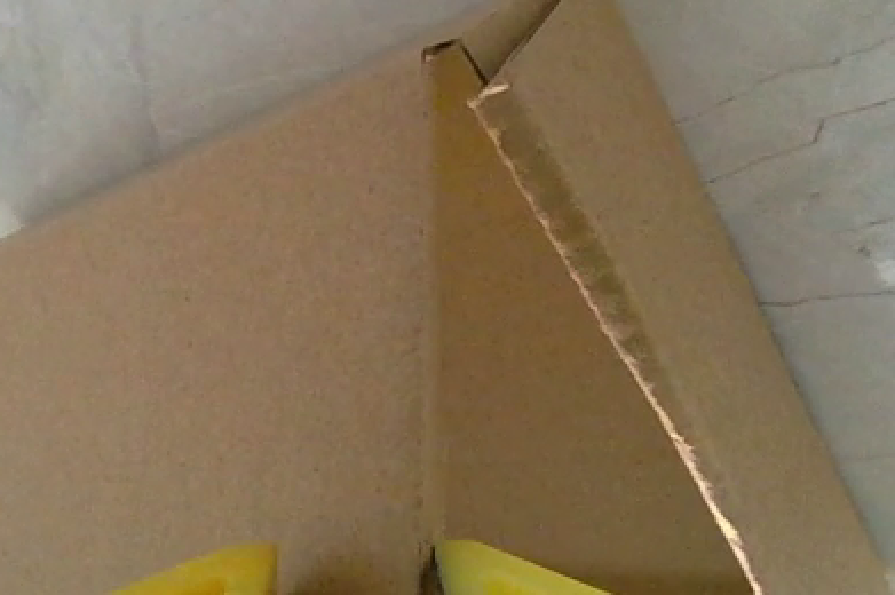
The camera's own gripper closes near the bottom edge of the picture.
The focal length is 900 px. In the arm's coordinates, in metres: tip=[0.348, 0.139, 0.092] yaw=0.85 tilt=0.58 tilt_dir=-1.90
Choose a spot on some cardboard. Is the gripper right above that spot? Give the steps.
Cardboard: pixel (399, 316)
Where the gripper would land: (354, 589)
Error right in the image ≈ -0.007 m, after correcting for the viewing angle (in raw pixels, the point is right of the landing spot)
Error up in the image ≈ 0.020 m
Image right, in the arm's axes = (cos(yaw), sin(yaw)) = (cos(0.85), sin(0.85)) = (0.660, 0.751)
Image up, in the arm's axes = (-sin(yaw), cos(yaw)) = (-0.751, 0.660)
Move = error right * image right + error up * image up = -0.007 * (0.660, 0.751) + 0.020 * (-0.751, 0.660) = (-0.020, 0.008) m
New position = tip + move = (0.348, 0.139) + (-0.020, 0.008) = (0.328, 0.147) m
Distance to move = sqrt((-0.020)^2 + 0.008^2) = 0.022 m
Lined up (within 0.02 m)? 0.022 >= 0.02, so no
